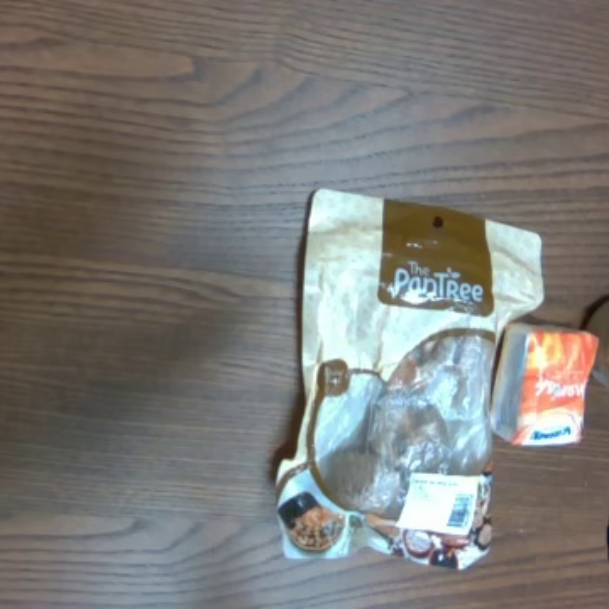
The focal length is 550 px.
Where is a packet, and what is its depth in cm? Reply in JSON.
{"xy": [422, 273], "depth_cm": 32.0}
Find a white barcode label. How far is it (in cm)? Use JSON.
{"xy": [440, 499], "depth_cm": 33.6}
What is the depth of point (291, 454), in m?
0.35
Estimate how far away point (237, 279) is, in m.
0.34
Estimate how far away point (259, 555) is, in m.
0.36
